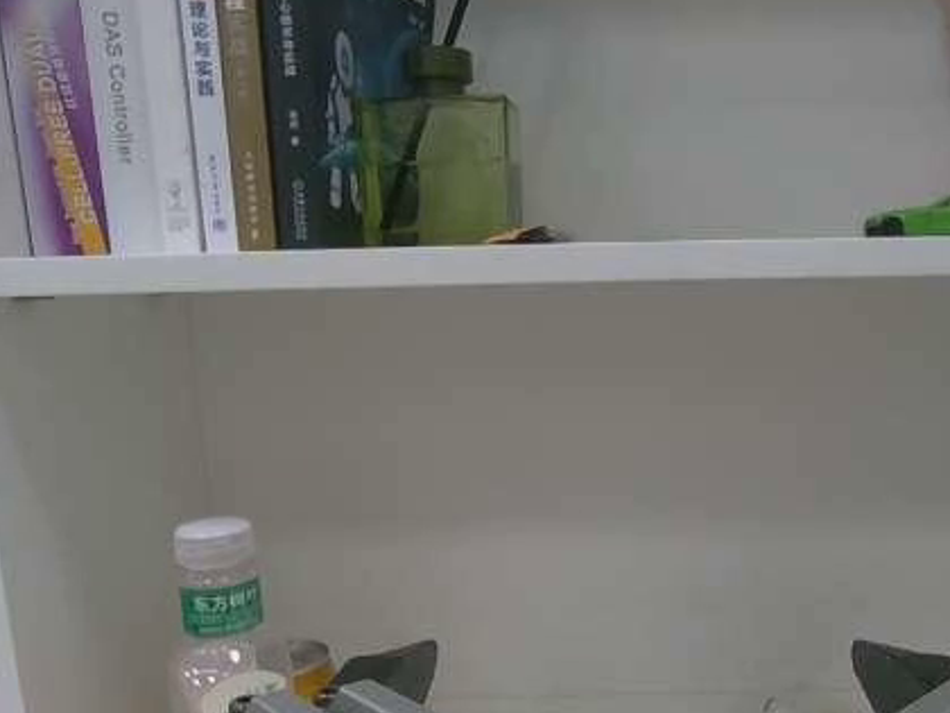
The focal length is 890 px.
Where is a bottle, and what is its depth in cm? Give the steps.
Position in the image: (439, 148)
Edges: (360, 144), (516, 144)
Apparent size = 516 - 360 = 156 px
Physical size ≈ 9.2 cm
Distance = focal length × physical size / apparent size = 890 × 9.2 / 156 = 52.5 cm
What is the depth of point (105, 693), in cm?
53.8
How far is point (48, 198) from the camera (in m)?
0.47
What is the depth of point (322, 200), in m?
0.47
